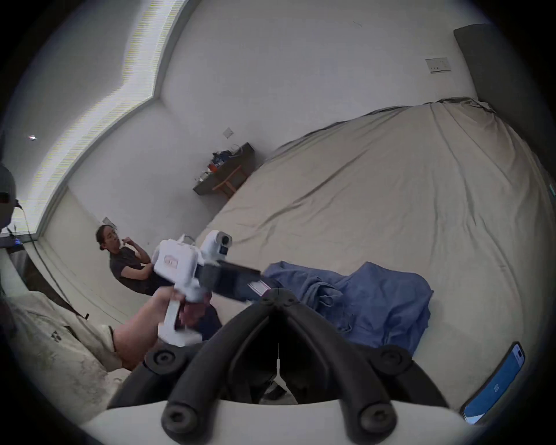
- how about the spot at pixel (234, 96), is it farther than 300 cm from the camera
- No.
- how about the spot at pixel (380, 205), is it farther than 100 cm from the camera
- No.
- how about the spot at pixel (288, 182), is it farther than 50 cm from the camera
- Yes.
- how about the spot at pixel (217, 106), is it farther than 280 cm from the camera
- No.
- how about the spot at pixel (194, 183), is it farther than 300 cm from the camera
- No.
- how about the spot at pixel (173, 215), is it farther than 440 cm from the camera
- No.
